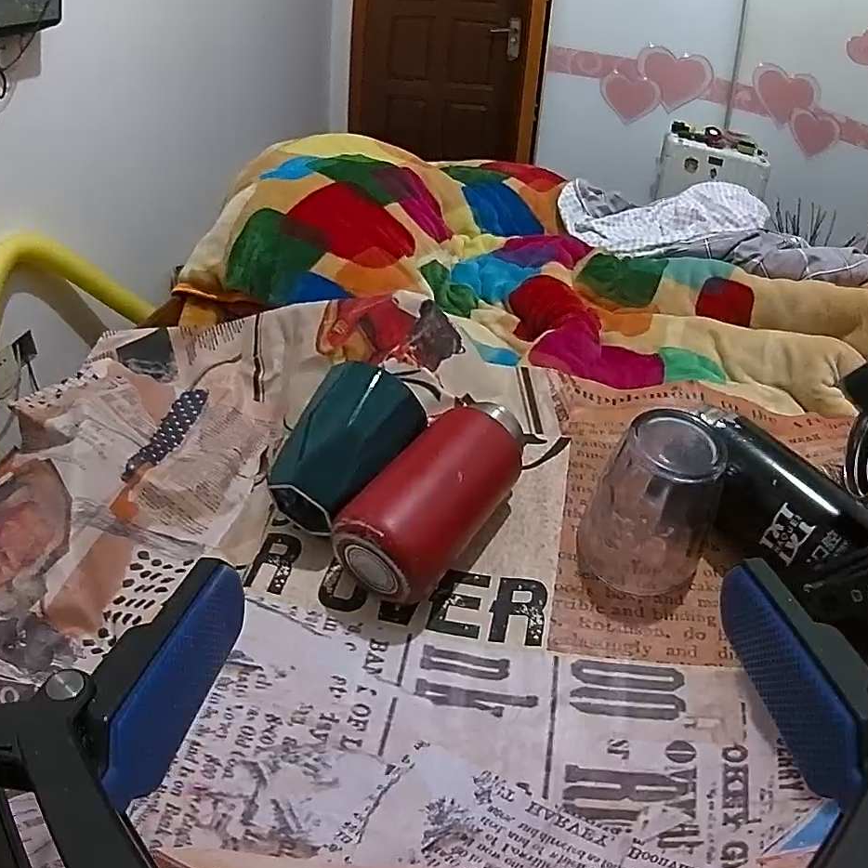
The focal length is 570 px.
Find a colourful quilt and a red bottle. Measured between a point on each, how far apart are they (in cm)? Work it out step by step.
Colourful quilt: pixel (328, 216), depth: about 71.7 cm
Red bottle: pixel (411, 522), depth: about 26.8 cm
Difference in the image plane: about 35.0 cm
Depth difference = 71.7 - 26.8 = 44.9 cm
Distance = sqrt(difference in the image plane^2 + depth difference^2) = sqrt(35.0^2 + 44.9^2) = 56.9 cm
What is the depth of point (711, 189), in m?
1.04
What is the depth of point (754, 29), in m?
1.62
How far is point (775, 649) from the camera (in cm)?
8.8
